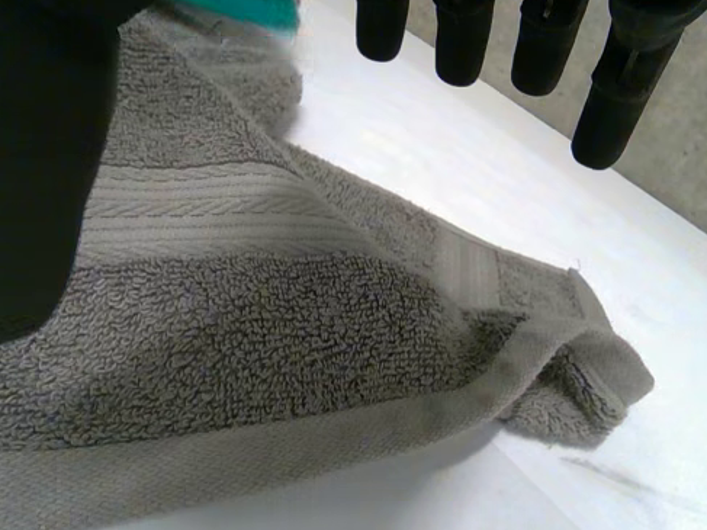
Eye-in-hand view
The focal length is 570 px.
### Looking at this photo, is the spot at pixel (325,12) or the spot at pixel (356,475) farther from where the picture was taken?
the spot at pixel (325,12)

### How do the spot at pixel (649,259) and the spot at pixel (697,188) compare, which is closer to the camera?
the spot at pixel (649,259)

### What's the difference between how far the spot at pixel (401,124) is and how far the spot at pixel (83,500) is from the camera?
about 355 millimeters

